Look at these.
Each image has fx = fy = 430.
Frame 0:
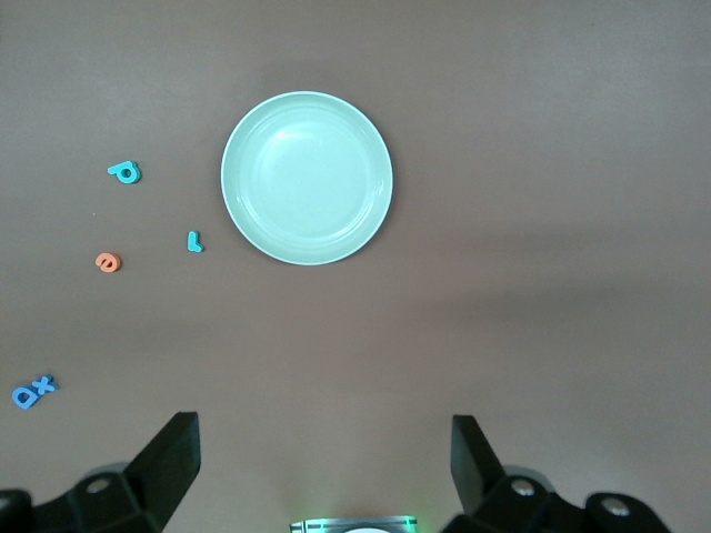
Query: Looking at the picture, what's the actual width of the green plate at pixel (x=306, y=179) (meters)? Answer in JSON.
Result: {"value_m": 0.201}
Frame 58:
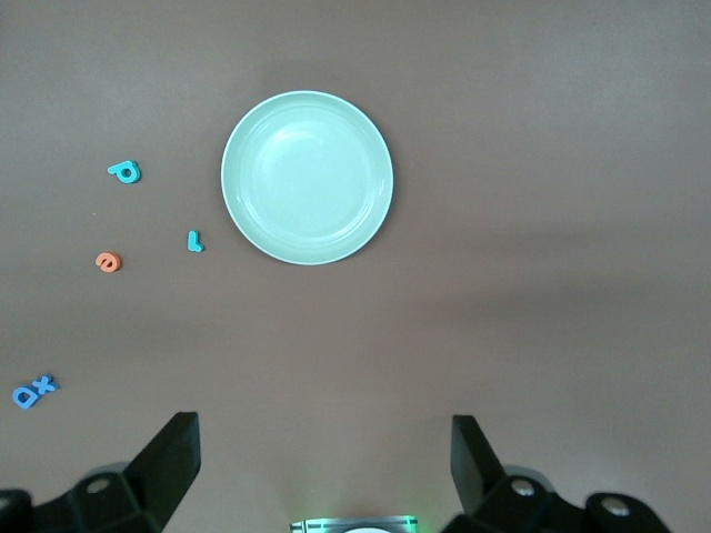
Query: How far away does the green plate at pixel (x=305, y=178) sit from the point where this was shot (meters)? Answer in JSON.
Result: {"value_m": 0.518}
